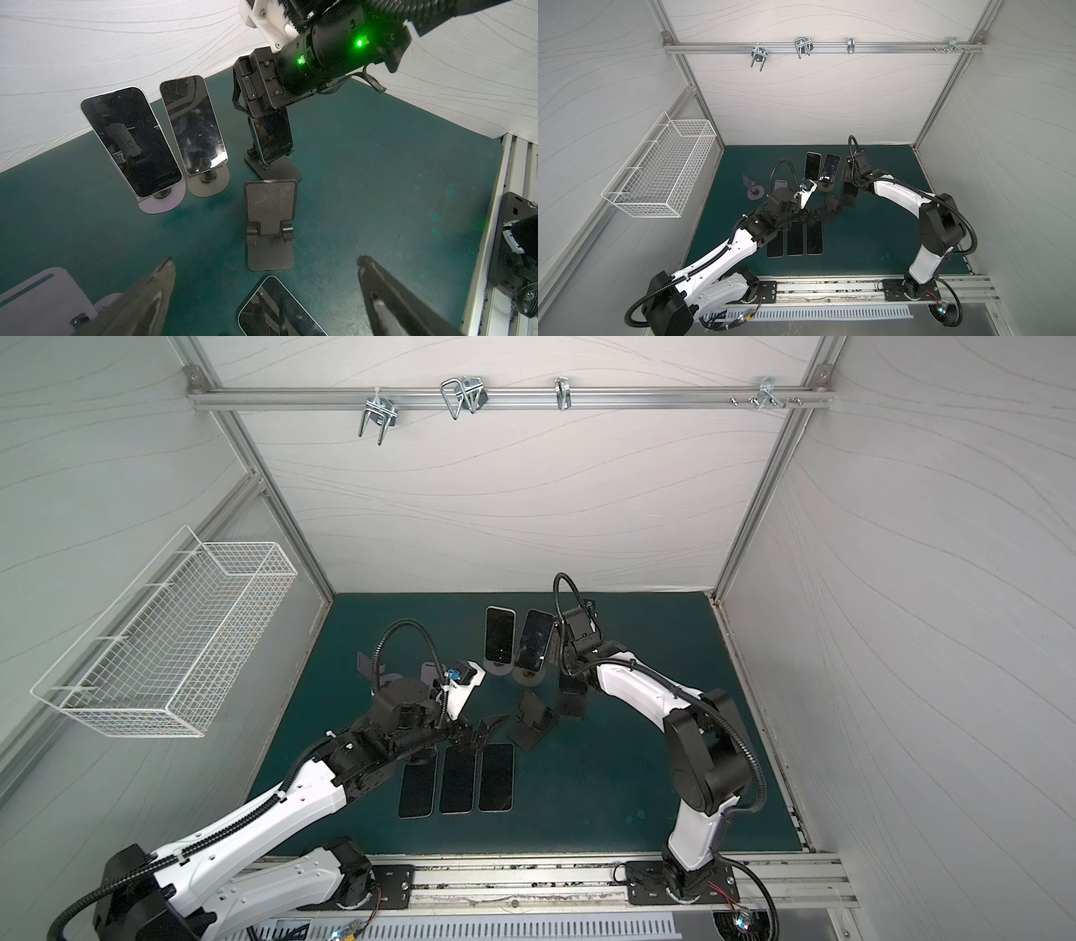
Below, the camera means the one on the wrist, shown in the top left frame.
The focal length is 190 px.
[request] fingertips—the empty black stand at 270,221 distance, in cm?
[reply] approximately 17.2 cm
